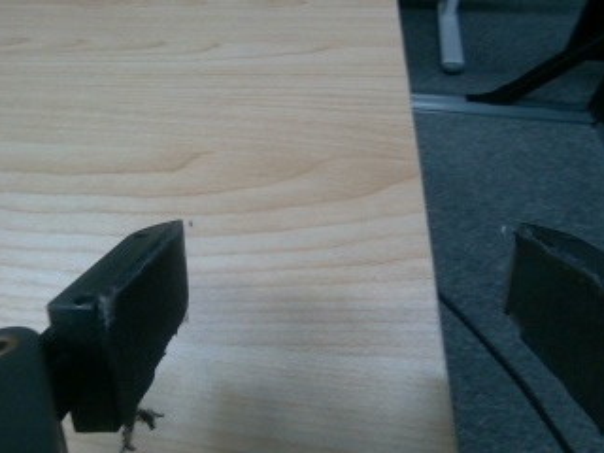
distant one of the point at x=289, y=242, the point at x=314, y=408 = point at x=289, y=242
camera-to-point at x=140, y=336 distance (centimetres) = 7.5
the point at x=284, y=378 / the point at x=314, y=408 distance (centimetres) = 1.2
the point at x=89, y=293–the point at x=274, y=268 distance (centimetres) = 8.0
farther target (the point at x=284, y=378, the point at x=274, y=268) = point at x=274, y=268
range the point at x=140, y=336 to the point at x=253, y=389 (centimetres) = 5.1
camera distance difference the point at x=253, y=389 vs the point at x=89, y=293 (centimetres) = 5.1
